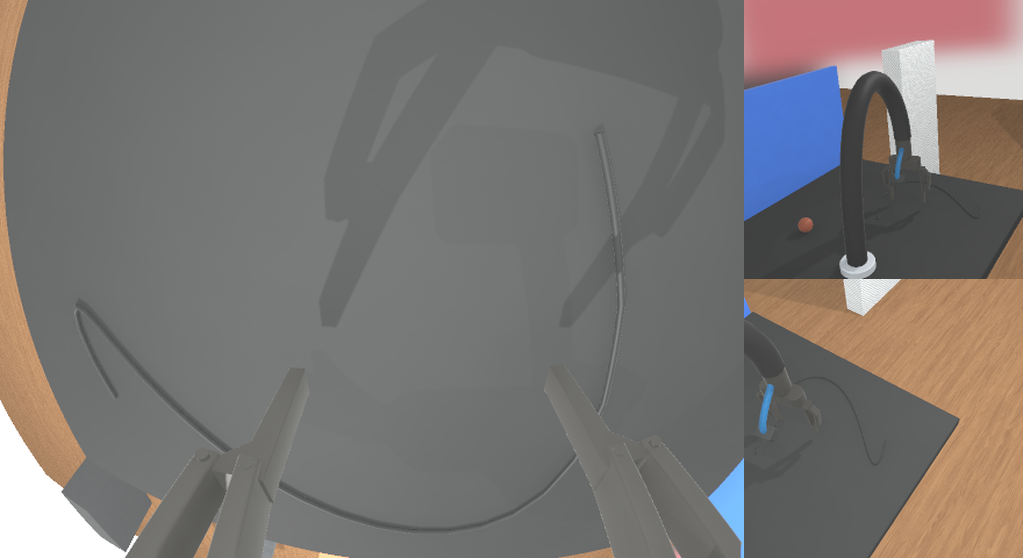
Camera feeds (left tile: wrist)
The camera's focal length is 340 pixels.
The camera sees pixel (508, 361) at a depth of 142mm.
The depth of pixel (257, 407) is 168mm.
Pixel (164, 454) and pixel (340, 292) are 210mm apart.
Seen from the camera, of pixel (563, 503) and pixel (340, 292) the further one is pixel (563, 503).
Of pixel (152, 44) and pixel (164, 454), the camera is farther from pixel (164, 454).
The estimated depth of pixel (200, 420) from the camera is 180mm.
